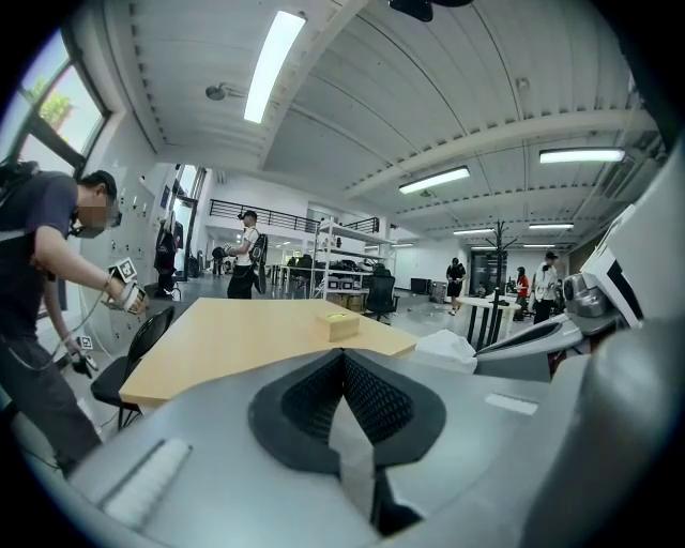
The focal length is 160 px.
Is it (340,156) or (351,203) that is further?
(351,203)

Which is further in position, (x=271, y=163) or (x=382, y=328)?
(x=271, y=163)

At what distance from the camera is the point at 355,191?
3133 mm

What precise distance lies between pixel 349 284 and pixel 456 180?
2.878 metres

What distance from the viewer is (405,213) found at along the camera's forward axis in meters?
4.268

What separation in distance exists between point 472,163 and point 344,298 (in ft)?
10.469

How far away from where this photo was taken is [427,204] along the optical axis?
3.591 meters

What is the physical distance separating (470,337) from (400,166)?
2.874m

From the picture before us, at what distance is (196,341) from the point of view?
38.5 centimetres

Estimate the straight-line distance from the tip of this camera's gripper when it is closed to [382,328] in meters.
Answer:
0.721

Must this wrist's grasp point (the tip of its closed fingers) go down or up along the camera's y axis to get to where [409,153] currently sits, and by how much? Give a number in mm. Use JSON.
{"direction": "up", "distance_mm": 1806}

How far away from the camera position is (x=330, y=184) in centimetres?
317.3

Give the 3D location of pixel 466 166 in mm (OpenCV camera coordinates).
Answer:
(1644, -1394, 1582)

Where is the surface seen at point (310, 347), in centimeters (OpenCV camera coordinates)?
(-10.3, 25.7, 51.5)

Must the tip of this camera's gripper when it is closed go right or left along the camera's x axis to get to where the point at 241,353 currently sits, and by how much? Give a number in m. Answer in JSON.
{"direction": "left", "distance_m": 0.301}

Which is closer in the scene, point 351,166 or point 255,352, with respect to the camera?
point 255,352

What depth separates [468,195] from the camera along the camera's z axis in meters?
2.733

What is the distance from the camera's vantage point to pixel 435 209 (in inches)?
141.41

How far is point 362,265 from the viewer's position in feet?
11.286

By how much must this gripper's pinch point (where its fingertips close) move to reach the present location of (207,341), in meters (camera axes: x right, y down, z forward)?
(-0.438, 0.172, 0.297)

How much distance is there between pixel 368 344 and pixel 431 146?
8.423 feet

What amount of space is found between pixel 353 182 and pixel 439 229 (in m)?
3.742

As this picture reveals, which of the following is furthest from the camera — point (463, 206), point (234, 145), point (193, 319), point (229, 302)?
point (463, 206)

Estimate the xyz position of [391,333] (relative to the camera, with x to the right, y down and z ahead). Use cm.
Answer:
(22.7, 28.0, 69.0)

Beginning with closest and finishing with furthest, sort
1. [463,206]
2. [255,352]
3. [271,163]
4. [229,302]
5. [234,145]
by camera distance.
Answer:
[255,352] → [229,302] → [234,145] → [271,163] → [463,206]

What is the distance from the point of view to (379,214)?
13.491 ft

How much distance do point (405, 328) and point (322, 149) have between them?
11.189 feet
